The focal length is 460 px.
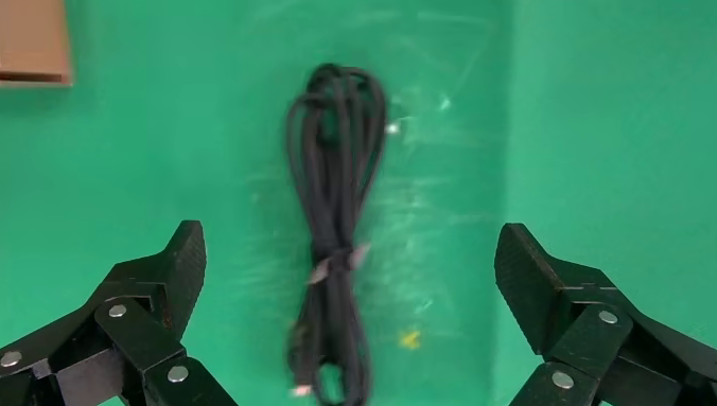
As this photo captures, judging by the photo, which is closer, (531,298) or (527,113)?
(531,298)

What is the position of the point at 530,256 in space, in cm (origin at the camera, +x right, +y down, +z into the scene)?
(5.0, 1.6, 13.9)

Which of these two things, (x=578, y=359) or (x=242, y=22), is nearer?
(x=578, y=359)

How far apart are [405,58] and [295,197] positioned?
0.102 metres

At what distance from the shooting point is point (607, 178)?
0.843ft

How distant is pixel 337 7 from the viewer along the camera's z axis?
25.1cm

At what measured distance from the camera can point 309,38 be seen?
0.841 ft

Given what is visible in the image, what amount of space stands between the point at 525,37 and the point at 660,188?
0.108 metres

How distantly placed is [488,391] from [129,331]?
0.844ft

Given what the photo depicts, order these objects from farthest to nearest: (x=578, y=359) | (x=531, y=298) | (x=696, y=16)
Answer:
(x=696, y=16) > (x=531, y=298) > (x=578, y=359)

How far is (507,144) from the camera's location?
25.8 centimetres

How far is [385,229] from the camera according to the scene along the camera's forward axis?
279 mm

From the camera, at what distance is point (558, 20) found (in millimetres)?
241

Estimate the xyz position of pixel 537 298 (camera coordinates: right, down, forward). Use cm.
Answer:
(5.0, 2.7, 13.4)

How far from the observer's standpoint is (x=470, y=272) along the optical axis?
0.914ft

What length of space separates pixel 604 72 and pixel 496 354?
0.562 ft

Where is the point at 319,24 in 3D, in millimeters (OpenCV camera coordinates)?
(-22, -98, 254)

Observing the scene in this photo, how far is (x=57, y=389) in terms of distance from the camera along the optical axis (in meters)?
0.091

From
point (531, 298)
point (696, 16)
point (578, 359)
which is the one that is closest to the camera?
point (578, 359)

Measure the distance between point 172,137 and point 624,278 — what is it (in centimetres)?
27.8

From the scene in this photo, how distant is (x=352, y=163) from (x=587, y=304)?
0.162 meters

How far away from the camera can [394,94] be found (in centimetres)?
25.9

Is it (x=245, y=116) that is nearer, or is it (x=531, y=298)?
(x=531, y=298)
